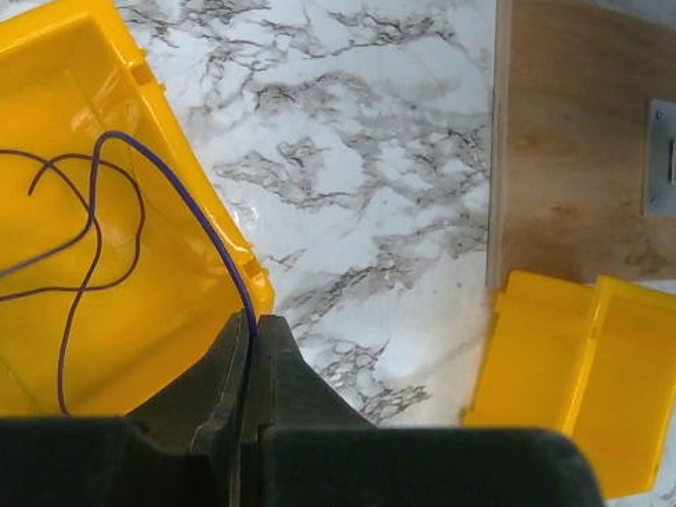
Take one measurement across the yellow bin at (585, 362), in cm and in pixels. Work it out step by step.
Actual size: about 13.0 cm
Edge pixels: (487, 353), (673, 405)
Size in pixels = sqrt((673 - 487)^2 + (405 - 353)^2) = 193 px
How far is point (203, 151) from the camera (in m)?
0.298
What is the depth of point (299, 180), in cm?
32.6
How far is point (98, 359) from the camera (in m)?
0.276
